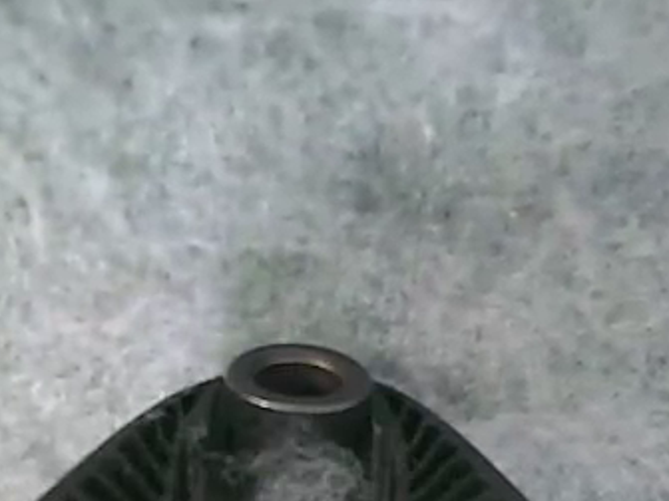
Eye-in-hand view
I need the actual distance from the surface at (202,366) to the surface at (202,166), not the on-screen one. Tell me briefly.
Around 2.9 centimetres, point to point.

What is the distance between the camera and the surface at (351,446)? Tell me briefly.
11.3 centimetres.

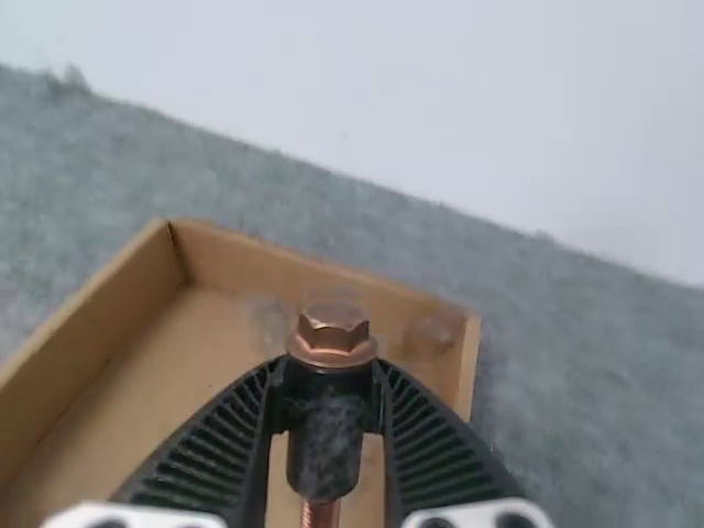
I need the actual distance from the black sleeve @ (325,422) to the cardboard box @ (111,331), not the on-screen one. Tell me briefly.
Around 16.3 centimetres, point to point.

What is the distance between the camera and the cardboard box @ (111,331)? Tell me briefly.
23.4 centimetres.

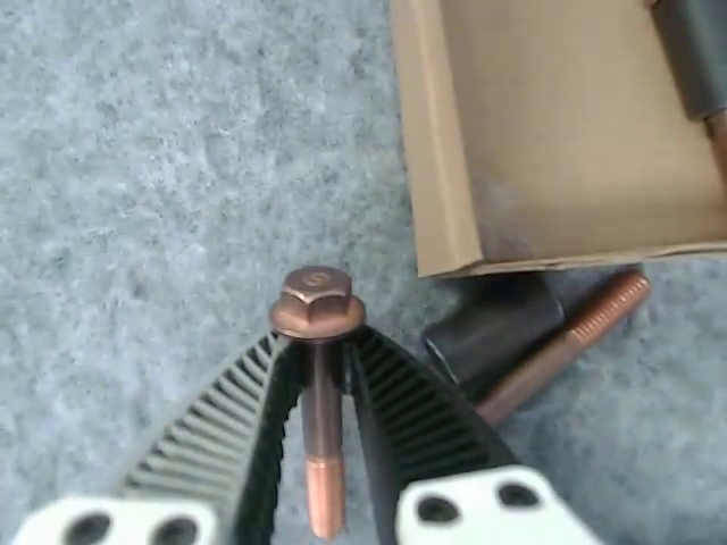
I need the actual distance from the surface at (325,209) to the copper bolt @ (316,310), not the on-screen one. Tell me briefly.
Around 6.1 centimetres, point to point.

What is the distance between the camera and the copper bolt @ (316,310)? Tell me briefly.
11.3 centimetres.

